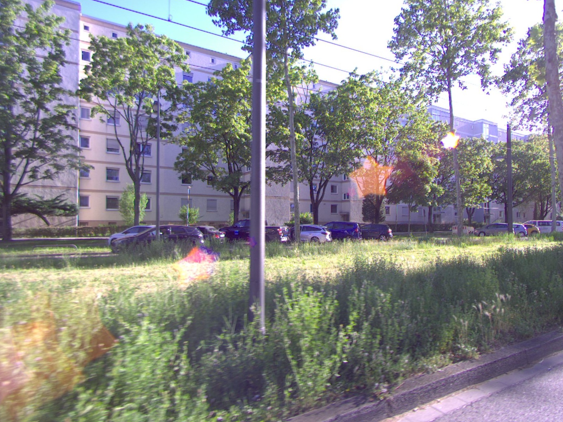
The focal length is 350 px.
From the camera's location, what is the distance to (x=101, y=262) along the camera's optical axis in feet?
35.6

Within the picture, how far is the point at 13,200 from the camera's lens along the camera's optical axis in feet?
92.1

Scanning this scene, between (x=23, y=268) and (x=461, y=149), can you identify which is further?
(x=461, y=149)

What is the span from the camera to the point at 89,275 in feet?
28.5

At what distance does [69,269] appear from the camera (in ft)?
32.5

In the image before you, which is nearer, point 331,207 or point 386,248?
point 386,248

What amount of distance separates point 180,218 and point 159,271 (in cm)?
3143

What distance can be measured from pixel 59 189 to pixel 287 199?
23628 mm

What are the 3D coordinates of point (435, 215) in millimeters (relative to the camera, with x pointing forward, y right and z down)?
(58594, 26425, 807)

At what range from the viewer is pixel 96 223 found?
30.9m

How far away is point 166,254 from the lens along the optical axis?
12.1 meters

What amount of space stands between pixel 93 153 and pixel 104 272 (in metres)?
30.7

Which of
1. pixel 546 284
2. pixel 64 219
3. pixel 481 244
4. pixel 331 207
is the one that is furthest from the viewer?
pixel 331 207

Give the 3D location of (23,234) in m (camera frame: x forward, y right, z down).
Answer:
(29.13, -20.54, 1.81)

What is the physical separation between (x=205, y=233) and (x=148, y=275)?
243 inches

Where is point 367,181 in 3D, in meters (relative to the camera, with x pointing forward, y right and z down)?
(46.46, 11.63, -3.86)

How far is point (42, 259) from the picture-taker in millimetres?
11714

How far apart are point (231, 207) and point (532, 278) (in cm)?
3321

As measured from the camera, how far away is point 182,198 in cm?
3962

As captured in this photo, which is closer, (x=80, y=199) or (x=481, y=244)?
(x=481, y=244)

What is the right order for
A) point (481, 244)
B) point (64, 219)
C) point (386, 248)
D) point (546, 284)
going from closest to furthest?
1. point (546, 284)
2. point (386, 248)
3. point (481, 244)
4. point (64, 219)

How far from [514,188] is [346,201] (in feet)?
78.6

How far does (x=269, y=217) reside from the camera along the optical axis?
140ft
